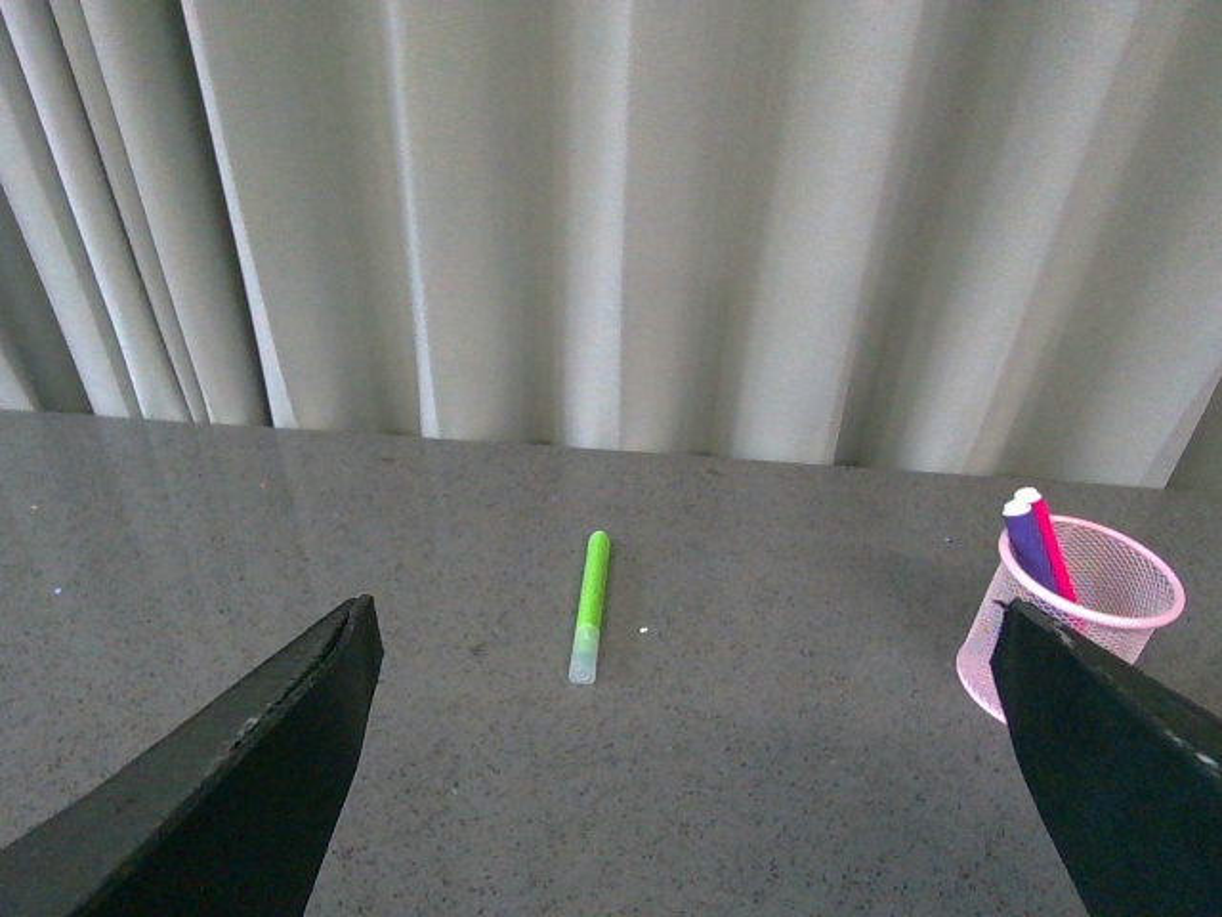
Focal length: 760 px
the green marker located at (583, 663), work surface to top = 0.7 inches
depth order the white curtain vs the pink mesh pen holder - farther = The white curtain
